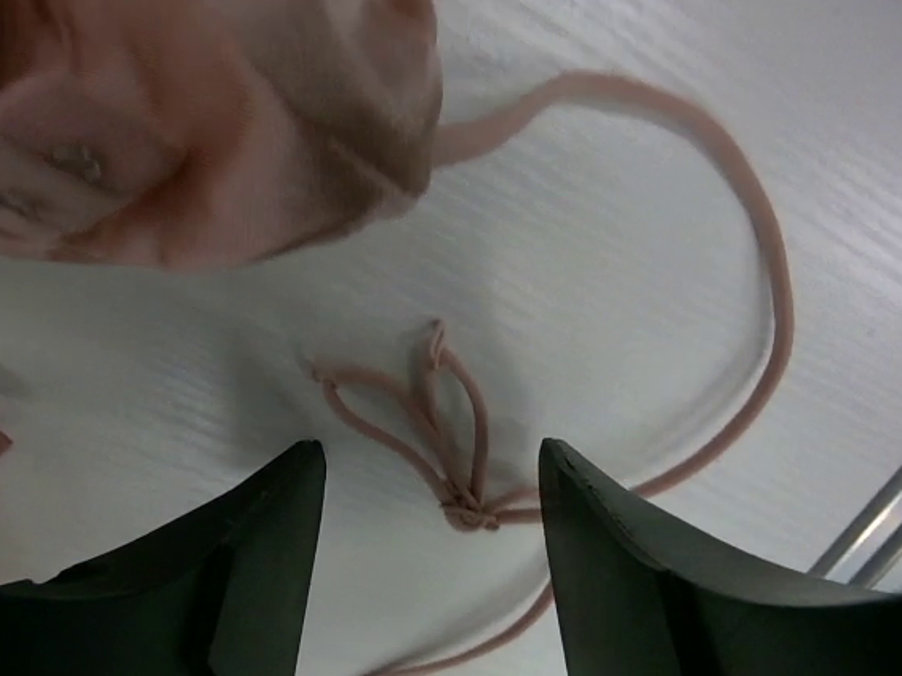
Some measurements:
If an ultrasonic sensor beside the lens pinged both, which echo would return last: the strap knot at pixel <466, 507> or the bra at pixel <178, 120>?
the strap knot

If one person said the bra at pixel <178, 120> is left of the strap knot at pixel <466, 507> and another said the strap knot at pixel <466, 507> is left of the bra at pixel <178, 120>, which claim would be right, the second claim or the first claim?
the first claim

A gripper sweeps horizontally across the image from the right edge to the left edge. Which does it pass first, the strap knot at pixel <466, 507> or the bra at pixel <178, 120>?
the strap knot

